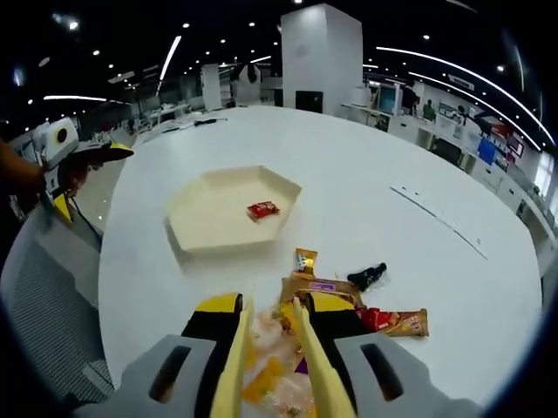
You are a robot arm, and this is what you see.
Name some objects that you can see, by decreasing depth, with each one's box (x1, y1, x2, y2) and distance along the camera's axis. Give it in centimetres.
- white pillar: [201, 64, 222, 111], 450.0 cm
- beige octagonal tray: [166, 165, 302, 253], 28.9 cm
- red snack bar: [248, 201, 280, 222], 27.0 cm
- brown snack wrapper: [292, 248, 317, 280], 21.1 cm
- black wrapped candy: [347, 263, 387, 292], 18.3 cm
- brown snack wrapper: [280, 274, 365, 307], 18.1 cm
- red snack bar: [357, 308, 429, 337], 12.6 cm

